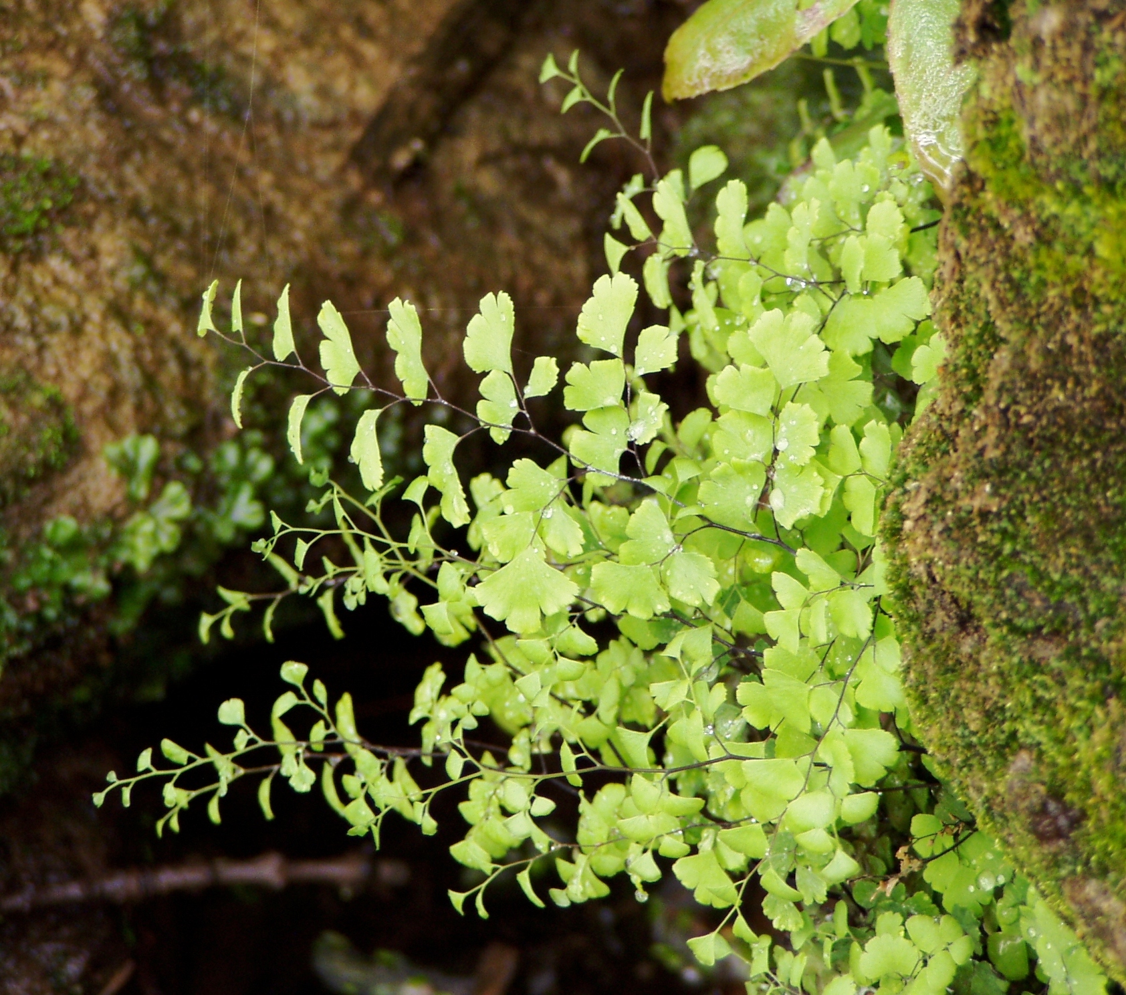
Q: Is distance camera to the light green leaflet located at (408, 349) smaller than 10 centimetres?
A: nope
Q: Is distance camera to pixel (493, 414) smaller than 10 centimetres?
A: nope
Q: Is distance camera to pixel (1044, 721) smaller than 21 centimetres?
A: yep
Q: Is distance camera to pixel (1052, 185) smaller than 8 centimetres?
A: nope
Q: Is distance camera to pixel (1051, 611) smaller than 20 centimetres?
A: yep
